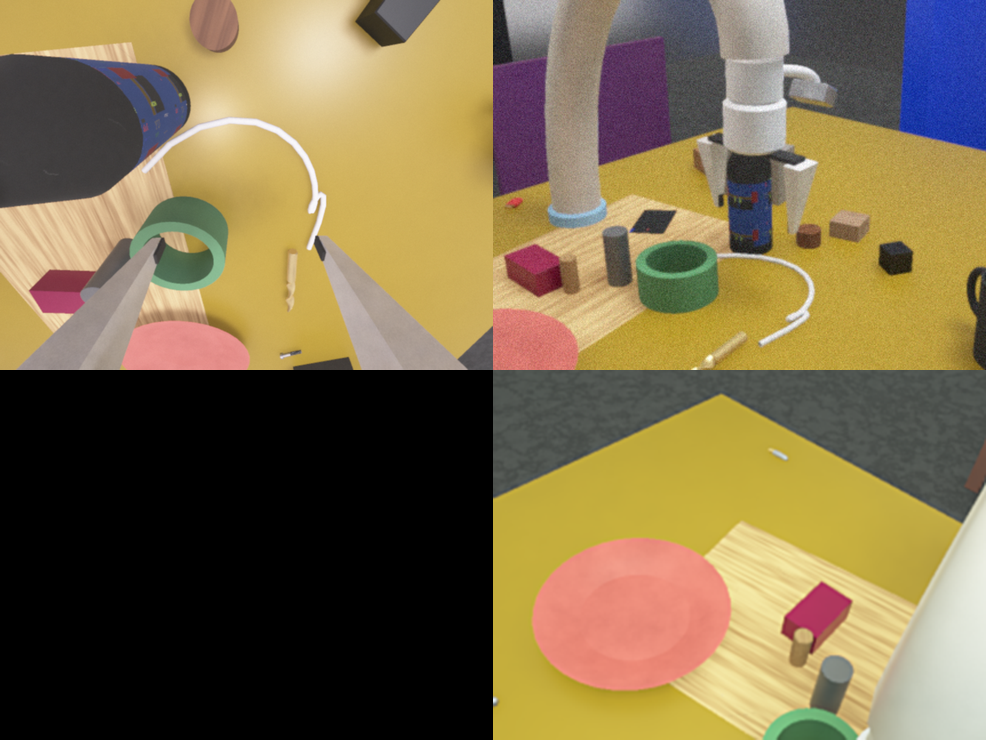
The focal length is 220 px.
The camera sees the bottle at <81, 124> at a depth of 3.0 inches.
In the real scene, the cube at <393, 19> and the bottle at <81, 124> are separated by 7.8 inches, point to point.
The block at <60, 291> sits 10.9 inches from the camera.
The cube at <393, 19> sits 5.8 inches from the camera.
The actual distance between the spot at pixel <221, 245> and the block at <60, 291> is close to 9.0 inches.
